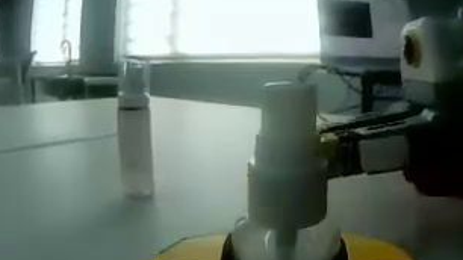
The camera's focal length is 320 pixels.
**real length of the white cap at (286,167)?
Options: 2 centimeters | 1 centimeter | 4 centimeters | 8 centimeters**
4 centimeters

